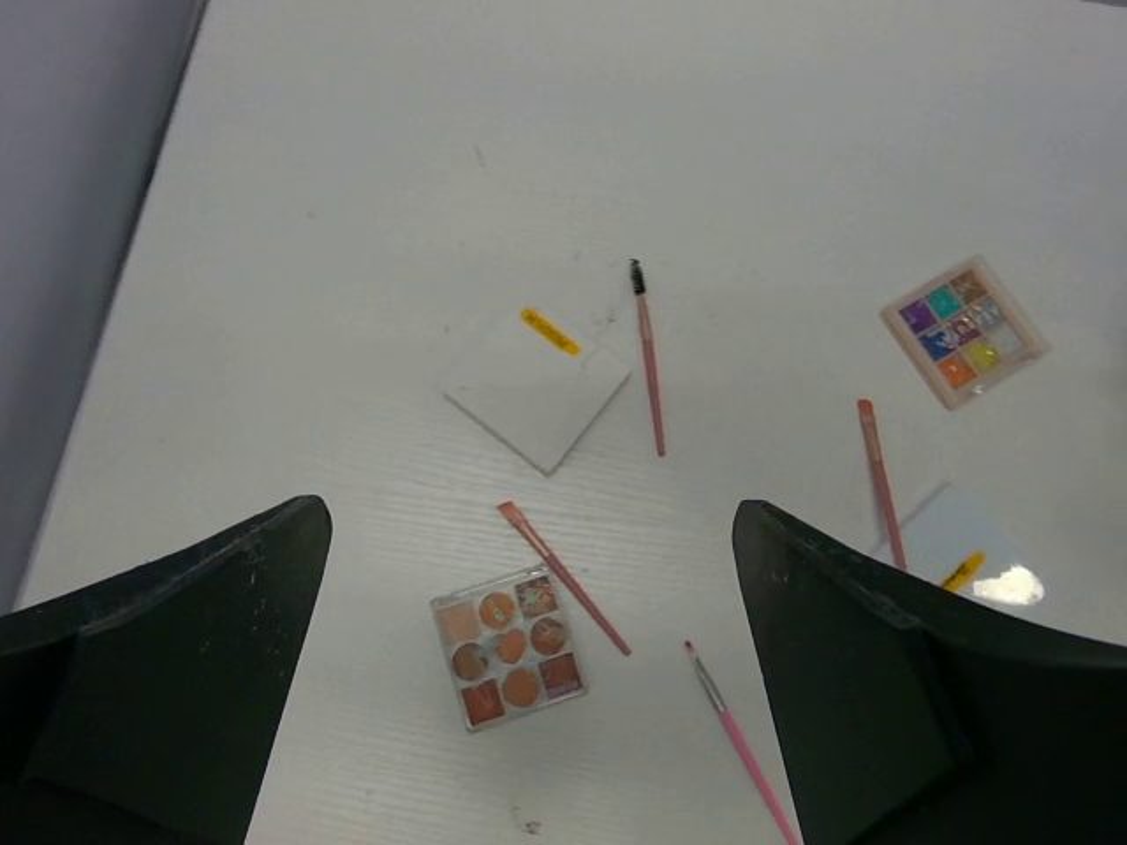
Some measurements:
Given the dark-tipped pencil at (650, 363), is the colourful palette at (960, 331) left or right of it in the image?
right
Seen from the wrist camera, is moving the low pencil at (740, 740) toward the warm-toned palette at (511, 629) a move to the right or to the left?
left
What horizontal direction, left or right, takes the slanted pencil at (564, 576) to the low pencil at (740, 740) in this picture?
right
